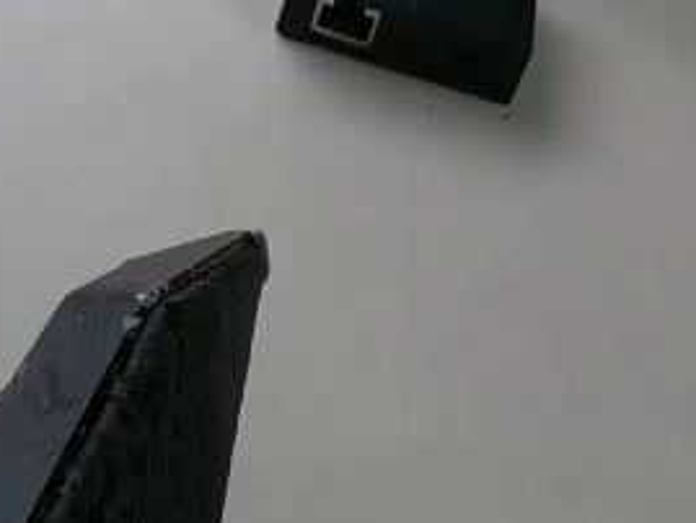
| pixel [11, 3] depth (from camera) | 9 inches. |
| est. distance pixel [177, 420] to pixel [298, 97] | 6 inches. |
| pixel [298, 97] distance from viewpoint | 9 inches. |
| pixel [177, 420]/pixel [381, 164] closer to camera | Pixel [177, 420]. |
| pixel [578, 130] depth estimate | 10 inches. |
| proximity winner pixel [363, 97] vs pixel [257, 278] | Pixel [257, 278]. |
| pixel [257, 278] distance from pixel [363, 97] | 6 inches. |
